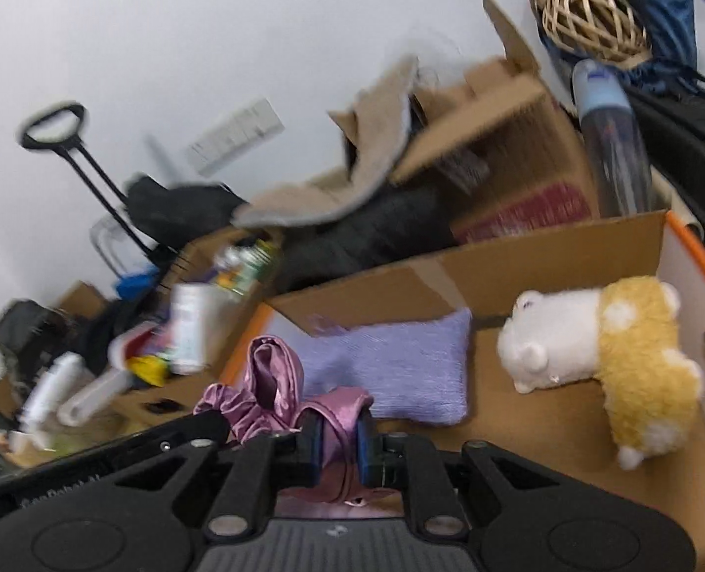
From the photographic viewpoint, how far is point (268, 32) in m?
0.605

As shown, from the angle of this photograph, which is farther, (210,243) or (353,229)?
(210,243)

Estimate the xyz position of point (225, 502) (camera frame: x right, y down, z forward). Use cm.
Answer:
(-2.4, 4.1, 5.8)

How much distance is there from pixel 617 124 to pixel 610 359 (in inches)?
10.85

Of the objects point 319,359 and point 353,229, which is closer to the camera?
point 319,359

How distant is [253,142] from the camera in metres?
0.771

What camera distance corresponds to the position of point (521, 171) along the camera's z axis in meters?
0.346

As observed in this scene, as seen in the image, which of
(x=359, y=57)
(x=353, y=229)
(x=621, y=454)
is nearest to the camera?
(x=621, y=454)

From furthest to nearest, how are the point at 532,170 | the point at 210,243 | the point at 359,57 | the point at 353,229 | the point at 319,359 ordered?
the point at 359,57, the point at 210,243, the point at 532,170, the point at 353,229, the point at 319,359

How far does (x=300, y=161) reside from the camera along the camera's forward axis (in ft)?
2.596

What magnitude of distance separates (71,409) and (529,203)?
54.0cm

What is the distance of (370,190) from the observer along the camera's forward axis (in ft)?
1.042

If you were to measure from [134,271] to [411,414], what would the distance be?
44.47 inches

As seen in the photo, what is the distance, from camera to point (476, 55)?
1.778 feet

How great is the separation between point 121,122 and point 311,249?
31.28 inches

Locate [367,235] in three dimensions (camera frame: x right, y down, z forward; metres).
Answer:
(0.012, -0.042, 0.301)

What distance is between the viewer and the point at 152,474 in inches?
2.70

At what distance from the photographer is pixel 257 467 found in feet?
0.236

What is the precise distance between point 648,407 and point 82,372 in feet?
1.892

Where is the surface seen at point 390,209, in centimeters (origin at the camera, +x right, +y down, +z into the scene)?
(3.1, -6.2, 29.3)

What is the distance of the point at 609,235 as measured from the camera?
197 millimetres

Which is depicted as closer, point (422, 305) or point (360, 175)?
point (422, 305)

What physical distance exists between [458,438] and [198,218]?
0.605m
